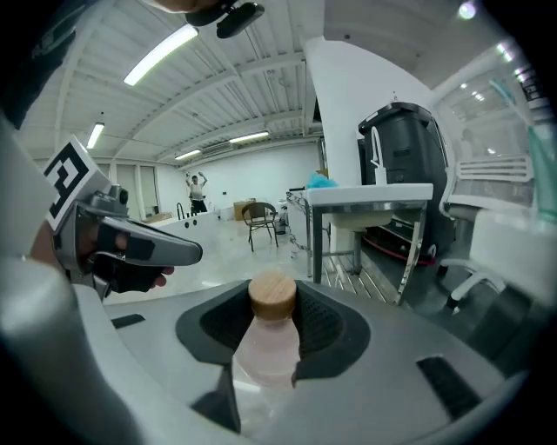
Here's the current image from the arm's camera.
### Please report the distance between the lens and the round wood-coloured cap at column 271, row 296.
In camera coordinates, the round wood-coloured cap at column 271, row 296 has a depth of 3.0 inches.

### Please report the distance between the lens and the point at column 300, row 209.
In camera coordinates, the point at column 300, row 209 has a depth of 56.4 inches.

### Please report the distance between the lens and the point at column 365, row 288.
In camera coordinates, the point at column 365, row 288 has a depth of 23.3 inches.

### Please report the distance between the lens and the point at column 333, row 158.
In camera coordinates, the point at column 333, row 158 has a depth of 40.7 inches.

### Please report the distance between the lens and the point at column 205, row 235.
In camera coordinates, the point at column 205, row 235 has a depth of 95.2 inches.

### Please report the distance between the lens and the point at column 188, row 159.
In camera coordinates, the point at column 188, row 159 has a depth of 175.4 inches.

